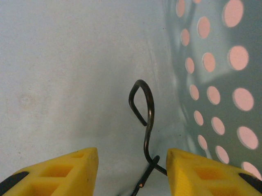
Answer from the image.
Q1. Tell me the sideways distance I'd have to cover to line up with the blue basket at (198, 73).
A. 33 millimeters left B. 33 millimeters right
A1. B. 33 millimeters right

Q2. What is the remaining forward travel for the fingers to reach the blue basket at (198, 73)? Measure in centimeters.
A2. 0.8 centimeters.

